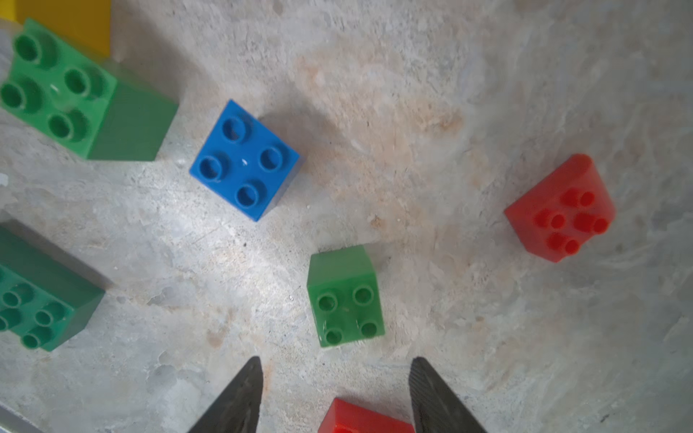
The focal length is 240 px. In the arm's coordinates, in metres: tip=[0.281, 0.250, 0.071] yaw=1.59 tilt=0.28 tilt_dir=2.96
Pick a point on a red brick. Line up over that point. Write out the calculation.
Red brick: at (366, 418)
Spot straight below the gripper: (336, 333)
Gap right in the image ≈ 0.022 m
Gap up in the image ≈ -0.083 m
Image right, in the arm's axes = (cos(yaw), sin(yaw)) = (cos(1.59), sin(1.59)) = (-0.019, 1.000)
Image up, in the arm's axes = (-sin(yaw), cos(yaw)) = (-1.000, -0.019)
Move = gap right × image right + gap up × image up = 0.022 × (-0.019, 1.000) + (-0.083) × (-1.000, -0.019) = (0.083, 0.024) m
New position = tip + move = (0.281, 0.250) + (0.083, 0.024) = (0.364, 0.274) m
Distance to move = √(0.083² + 0.024²) = 0.086 m
Lined up before moving (within 0.02 m)? 0.086 ≥ 0.02, so no
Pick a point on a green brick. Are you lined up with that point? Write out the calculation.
Green brick: at (344, 296)
Spot straight below the gripper: (336, 333)
Gap right in the image ≈ 0.003 m
Gap up in the image ≈ 0.017 m
Image right, in the arm's axes = (cos(yaw), sin(yaw)) = (cos(1.59), sin(1.59)) = (-0.019, 1.000)
Image up, in the arm's axes = (-sin(yaw), cos(yaw)) = (-1.000, -0.019)
Move = gap right × image right + gap up × image up = 0.003 × (-0.019, 1.000) + 0.017 × (-1.000, -0.019) = (-0.017, 0.003) m
New position = tip + move = (0.281, 0.250) + (-0.017, 0.003) = (0.264, 0.253) m
Distance to move = √((-0.017)² + 0.003²) = 0.017 m
Lined up (within 0.02 m)? 0.017 < 0.02, so yes
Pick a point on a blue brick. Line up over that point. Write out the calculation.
Blue brick: at (243, 159)
Spot straight below the gripper: (336, 333)
Gap right in the image ≈ -0.037 m
Gap up in the image ≈ 0.073 m
Image right, in the arm's axes = (cos(yaw), sin(yaw)) = (cos(1.59), sin(1.59)) = (-0.019, 1.000)
Image up, in the arm's axes = (-sin(yaw), cos(yaw)) = (-1.000, -0.019)
Move = gap right × image right + gap up × image up = -0.037 × (-0.019, 1.000) + 0.073 × (-1.000, -0.019) = (-0.072, -0.038) m
New position = tip + move = (0.281, 0.250) + (-0.072, -0.038) = (0.209, 0.212) m
Distance to move = √((-0.072)² + (-0.038)²) = 0.081 m
Lined up before moving (within 0.02 m)? 0.081 ≥ 0.02, so no
